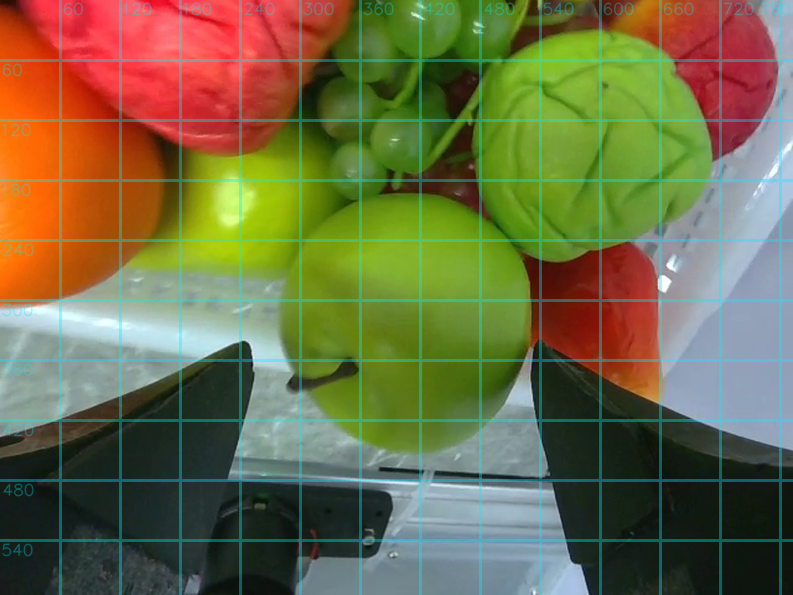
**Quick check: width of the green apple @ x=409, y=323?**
Roughly 7.3 centimeters

